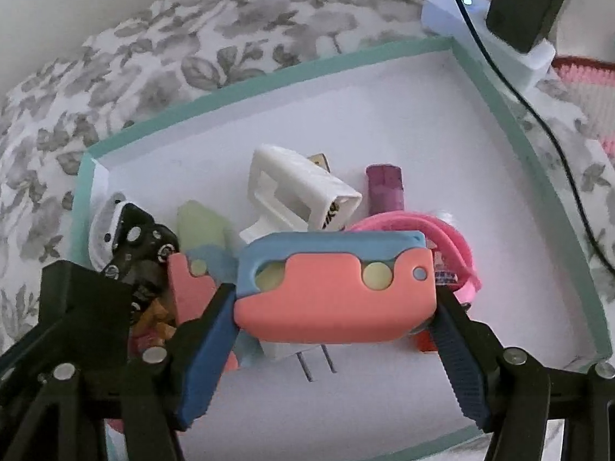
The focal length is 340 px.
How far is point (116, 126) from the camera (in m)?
0.25
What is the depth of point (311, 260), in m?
0.11
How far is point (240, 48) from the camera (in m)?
0.26
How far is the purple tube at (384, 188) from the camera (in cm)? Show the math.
Real span ≈ 1.9 cm
Edges: (368, 190), (402, 187)
Apparent span = sqrt((402 - 368)^2 + (190 - 187)^2) = 34 px
Distance = focal length * real span / apparent span = 340 * 1.9 / 34 = 19.0 cm
